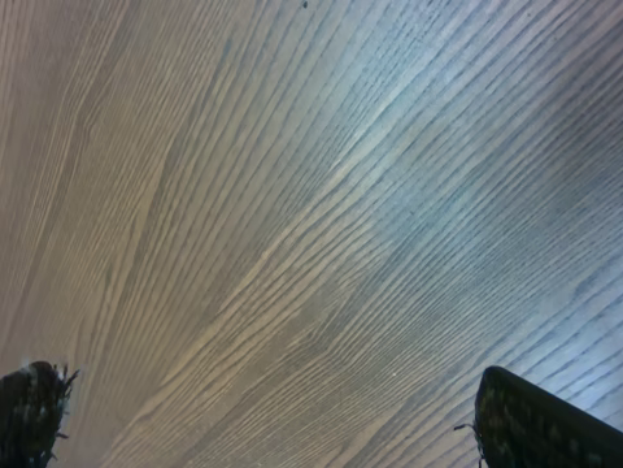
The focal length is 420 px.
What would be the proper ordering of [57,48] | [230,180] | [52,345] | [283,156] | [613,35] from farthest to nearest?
[52,345], [57,48], [230,180], [283,156], [613,35]

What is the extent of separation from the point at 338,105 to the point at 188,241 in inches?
7.15

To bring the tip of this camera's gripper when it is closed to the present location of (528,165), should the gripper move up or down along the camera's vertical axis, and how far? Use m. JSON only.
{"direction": "up", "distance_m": 0.075}

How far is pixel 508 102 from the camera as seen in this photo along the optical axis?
0.845 feet

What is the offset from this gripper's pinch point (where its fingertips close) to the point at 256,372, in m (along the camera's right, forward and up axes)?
(-0.044, 0.300, -0.096)

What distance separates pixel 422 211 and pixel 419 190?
0.015 meters

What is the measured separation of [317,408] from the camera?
38.2cm

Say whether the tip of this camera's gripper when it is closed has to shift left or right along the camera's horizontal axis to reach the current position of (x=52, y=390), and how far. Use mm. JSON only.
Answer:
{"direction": "left", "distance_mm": 47}

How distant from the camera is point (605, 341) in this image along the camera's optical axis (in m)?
0.279

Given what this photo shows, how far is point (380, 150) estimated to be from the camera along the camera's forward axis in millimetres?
292

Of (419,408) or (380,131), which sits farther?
(419,408)

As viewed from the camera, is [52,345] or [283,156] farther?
[52,345]

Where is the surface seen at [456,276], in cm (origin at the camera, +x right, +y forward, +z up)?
(9.9, 30.0, -2.9)

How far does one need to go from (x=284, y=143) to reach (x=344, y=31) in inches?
3.38

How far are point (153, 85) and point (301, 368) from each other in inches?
10.82

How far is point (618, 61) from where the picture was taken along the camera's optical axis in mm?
235

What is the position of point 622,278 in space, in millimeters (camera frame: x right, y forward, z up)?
(184, 266, -27)

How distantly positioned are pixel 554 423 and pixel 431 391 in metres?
0.278

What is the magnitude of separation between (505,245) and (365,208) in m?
0.094

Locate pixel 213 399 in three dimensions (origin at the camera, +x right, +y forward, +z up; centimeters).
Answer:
(-10.2, 42.9, -17.2)

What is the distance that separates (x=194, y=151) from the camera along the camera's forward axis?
34.6 cm

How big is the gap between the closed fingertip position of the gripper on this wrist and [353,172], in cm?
22.6

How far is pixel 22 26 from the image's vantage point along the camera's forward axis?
0.372 meters

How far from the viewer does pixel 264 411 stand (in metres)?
0.407

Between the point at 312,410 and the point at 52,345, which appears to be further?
the point at 52,345

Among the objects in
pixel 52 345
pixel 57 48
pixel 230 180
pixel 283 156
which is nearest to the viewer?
pixel 283 156

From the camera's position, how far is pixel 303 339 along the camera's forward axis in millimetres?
364
